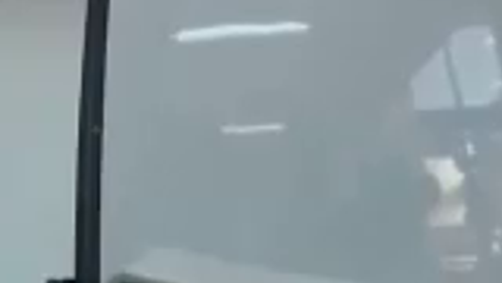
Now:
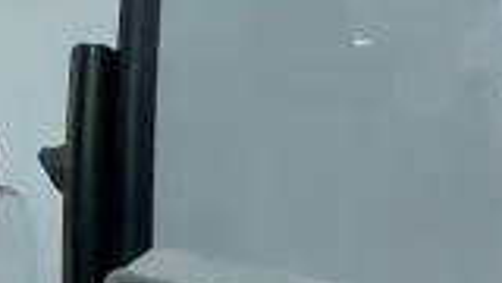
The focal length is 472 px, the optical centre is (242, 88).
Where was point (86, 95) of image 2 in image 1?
out of view
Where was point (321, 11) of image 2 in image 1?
[198, 254]
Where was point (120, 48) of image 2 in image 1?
[78, 273]
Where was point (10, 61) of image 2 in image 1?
out of view
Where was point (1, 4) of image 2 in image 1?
out of view
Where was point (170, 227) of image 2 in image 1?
out of view
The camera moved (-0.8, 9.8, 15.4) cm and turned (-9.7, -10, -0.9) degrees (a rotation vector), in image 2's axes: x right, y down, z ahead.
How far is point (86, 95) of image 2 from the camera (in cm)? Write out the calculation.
Match in image 1: out of view, so can't triangulate
Estimated depth ≈ 20.9 cm
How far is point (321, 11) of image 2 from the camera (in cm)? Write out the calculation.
Match in image 1: (198, 254)
Lens distortion: too large to triangulate
Estimated depth ≈ 20.1 cm
